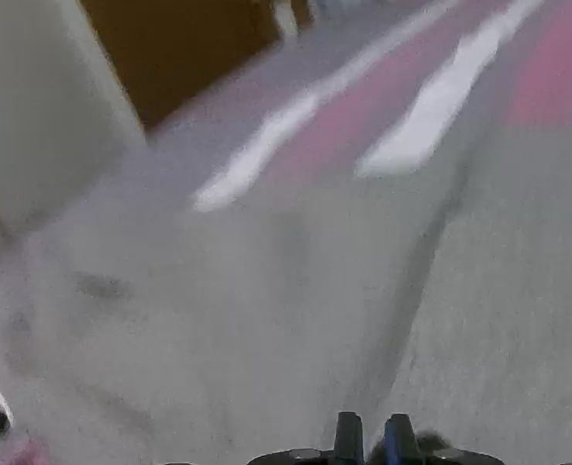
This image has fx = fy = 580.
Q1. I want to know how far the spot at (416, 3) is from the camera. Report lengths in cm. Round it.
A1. Depth: 101cm.

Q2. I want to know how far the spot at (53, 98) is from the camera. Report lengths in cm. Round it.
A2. Depth: 229cm.

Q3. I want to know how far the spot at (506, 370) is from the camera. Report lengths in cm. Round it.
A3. Depth: 16cm.

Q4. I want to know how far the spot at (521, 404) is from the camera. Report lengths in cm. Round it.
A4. Depth: 15cm.

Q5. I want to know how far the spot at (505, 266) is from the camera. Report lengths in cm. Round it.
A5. Depth: 20cm.

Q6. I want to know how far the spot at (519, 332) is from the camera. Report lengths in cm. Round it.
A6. Depth: 17cm.

